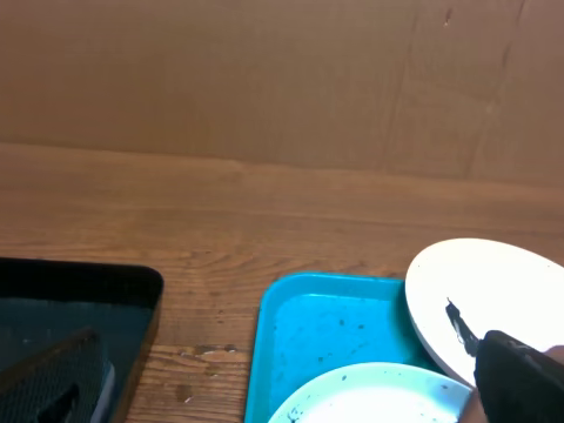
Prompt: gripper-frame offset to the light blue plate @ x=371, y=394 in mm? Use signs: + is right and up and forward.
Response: [+55, -151, +106]

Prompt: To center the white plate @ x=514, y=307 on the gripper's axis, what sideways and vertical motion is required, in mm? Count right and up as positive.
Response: [+205, -159]

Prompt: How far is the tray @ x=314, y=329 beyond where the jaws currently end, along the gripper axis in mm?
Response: 171

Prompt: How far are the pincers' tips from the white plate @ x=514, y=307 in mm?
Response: 330

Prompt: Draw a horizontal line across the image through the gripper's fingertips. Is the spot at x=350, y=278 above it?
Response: yes

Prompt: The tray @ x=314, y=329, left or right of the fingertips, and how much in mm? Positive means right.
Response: +19

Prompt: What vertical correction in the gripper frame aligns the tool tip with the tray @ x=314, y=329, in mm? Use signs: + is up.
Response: -154

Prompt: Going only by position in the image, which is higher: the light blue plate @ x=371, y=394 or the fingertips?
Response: the fingertips

